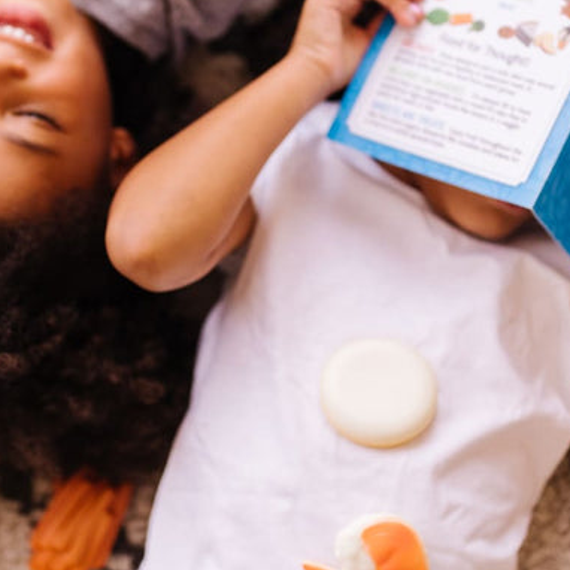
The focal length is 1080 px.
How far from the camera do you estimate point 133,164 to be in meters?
0.88

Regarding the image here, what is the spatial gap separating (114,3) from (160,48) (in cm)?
6

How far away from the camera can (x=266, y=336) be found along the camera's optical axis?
0.82 metres

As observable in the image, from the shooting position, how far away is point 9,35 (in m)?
0.78

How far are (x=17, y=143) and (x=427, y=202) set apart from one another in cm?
31

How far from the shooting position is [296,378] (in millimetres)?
796

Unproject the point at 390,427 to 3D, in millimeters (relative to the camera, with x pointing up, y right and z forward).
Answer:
(-99, 73, 757)

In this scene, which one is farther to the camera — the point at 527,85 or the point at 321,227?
the point at 321,227

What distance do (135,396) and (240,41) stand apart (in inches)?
12.8

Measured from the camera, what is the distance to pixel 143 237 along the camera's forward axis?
75 cm

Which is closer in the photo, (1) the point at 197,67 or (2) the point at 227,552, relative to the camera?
(2) the point at 227,552

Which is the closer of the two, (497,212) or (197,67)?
(497,212)

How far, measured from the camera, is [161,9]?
876 millimetres

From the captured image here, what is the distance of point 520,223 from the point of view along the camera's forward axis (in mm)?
823

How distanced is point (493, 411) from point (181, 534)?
26cm

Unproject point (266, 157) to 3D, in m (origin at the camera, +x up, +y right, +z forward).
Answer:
(0.09, -0.01, 0.77)

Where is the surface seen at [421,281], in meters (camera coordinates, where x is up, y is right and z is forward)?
(0.00, 0.10, 0.81)

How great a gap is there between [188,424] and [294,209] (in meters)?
0.19

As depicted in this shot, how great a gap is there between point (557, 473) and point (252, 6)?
47cm

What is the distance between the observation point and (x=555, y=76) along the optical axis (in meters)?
0.69

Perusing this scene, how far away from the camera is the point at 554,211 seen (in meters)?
0.70
